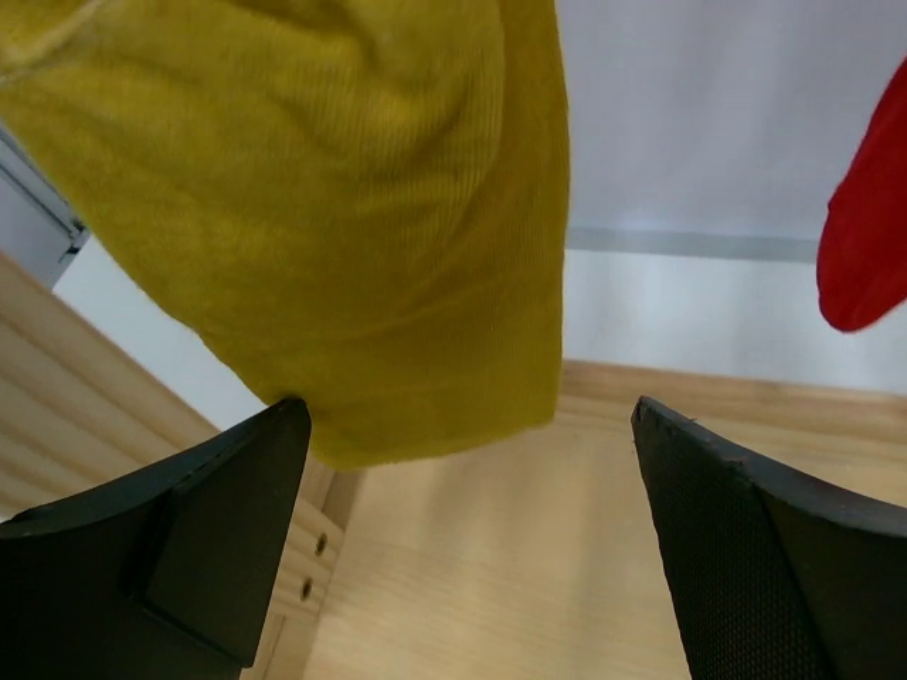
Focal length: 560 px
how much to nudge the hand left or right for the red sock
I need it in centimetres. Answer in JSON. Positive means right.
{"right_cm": 10.9}
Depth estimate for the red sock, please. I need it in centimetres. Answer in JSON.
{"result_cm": 15.1}
